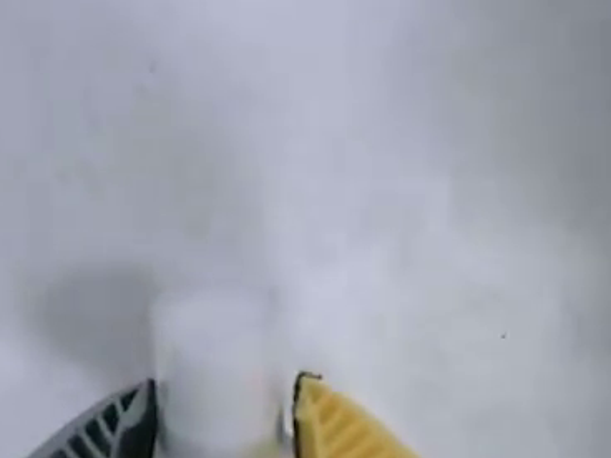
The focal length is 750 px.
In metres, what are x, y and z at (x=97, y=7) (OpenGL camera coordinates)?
(-0.038, 0.040, -0.138)

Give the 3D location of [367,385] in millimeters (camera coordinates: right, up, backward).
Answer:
(13, -32, -155)

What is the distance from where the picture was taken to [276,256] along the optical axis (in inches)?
5.83

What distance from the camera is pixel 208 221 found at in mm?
146

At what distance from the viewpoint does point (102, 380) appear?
150 mm

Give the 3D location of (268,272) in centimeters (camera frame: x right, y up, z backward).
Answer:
(-0.7, -0.9, -14.8)

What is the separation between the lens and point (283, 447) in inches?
5.07

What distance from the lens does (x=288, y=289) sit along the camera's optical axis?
0.149 metres

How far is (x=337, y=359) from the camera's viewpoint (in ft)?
0.502

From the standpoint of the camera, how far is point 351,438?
11.5cm

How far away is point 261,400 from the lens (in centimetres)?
12.7

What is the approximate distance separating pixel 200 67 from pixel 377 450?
0.076m

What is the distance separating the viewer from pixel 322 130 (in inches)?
5.70
